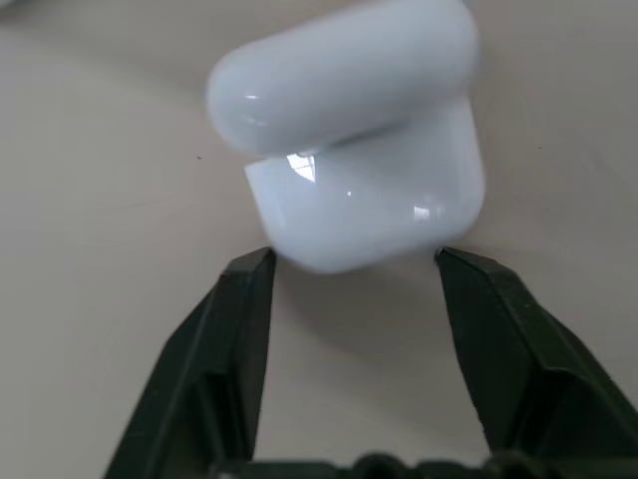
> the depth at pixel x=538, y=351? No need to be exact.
about 6 centimeters
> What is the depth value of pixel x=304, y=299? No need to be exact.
about 10 centimeters
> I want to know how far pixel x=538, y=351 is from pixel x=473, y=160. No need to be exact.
about 4 centimeters
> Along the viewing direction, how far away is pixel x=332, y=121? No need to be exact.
about 7 centimeters
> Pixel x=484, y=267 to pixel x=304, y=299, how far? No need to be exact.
about 4 centimeters
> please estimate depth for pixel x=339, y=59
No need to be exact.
about 6 centimeters
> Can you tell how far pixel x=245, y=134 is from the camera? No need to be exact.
about 7 centimeters
